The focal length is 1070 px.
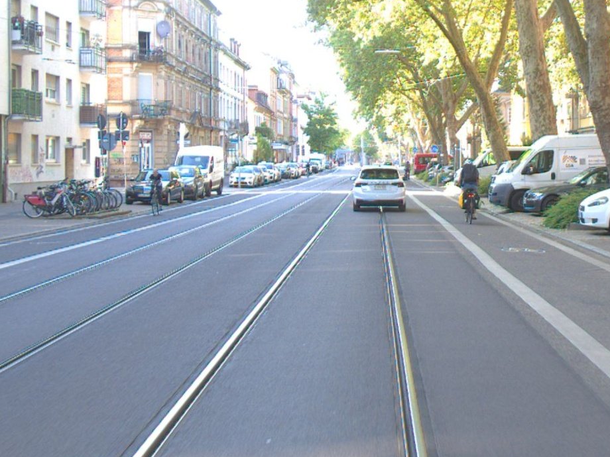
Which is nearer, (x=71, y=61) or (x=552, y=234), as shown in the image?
(x=552, y=234)

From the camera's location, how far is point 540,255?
18440 mm

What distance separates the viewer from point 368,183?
33.6 m

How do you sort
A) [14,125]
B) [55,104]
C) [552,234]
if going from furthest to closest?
[55,104], [14,125], [552,234]

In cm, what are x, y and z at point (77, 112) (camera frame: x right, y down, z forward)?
(-1142, -559, 5510)

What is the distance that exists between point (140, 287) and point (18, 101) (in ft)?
108

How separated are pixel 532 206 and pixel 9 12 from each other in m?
23.7

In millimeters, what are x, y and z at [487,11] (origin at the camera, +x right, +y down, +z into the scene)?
(8898, -10072, 51233)

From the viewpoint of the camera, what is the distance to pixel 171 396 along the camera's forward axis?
7269 mm

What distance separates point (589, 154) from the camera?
34.2 metres

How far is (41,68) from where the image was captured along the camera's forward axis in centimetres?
4898

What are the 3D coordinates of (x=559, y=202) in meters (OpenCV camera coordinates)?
(6.42, -0.61, 26.58)

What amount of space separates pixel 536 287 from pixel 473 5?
164ft

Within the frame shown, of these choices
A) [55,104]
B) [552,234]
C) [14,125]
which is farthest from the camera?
[55,104]

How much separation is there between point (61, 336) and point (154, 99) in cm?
6667

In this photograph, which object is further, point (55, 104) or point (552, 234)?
point (55, 104)

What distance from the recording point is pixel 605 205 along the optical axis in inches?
894

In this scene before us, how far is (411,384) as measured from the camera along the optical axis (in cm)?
754

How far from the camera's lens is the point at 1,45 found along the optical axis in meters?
43.4

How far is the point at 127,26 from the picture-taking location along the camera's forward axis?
73.9 metres

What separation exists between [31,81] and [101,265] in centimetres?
3340

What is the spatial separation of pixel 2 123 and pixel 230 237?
24103 mm
